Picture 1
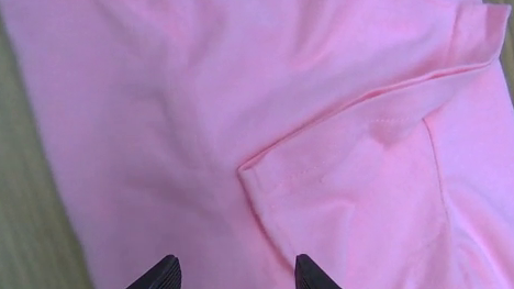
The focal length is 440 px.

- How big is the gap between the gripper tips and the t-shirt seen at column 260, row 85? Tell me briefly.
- 3.6 inches away.
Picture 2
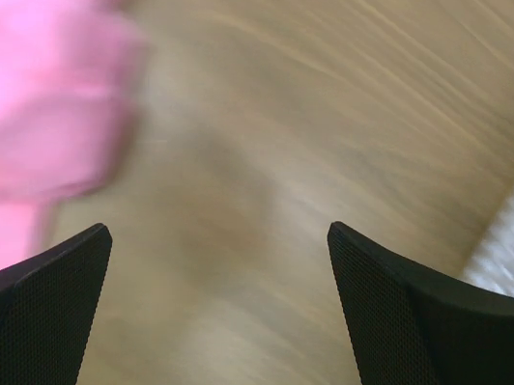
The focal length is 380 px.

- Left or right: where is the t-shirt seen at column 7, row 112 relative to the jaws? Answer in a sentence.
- I'm going with left.
